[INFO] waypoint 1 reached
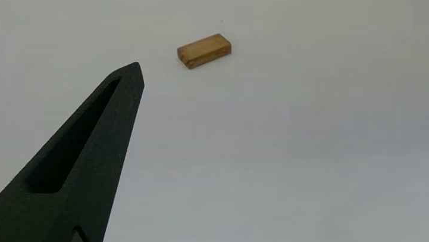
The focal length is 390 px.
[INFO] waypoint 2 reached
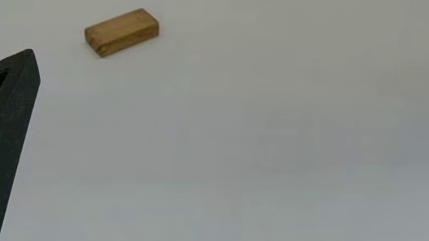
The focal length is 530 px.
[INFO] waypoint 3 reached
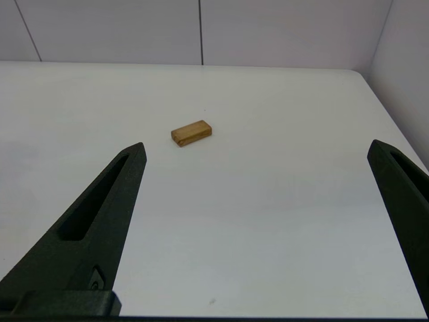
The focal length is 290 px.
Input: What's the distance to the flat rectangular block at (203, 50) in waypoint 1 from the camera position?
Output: About 0.485 m from the camera.
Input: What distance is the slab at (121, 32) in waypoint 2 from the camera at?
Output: 0.479 m or so.
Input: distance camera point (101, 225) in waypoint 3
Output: The camera is 0.082 m from point (101, 225) in waypoint 3.
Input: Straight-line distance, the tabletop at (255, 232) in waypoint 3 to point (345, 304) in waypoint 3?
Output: Somewhere around 0.130 m.
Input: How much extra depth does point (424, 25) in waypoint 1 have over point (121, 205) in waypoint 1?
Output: Approximately 0.198 m.
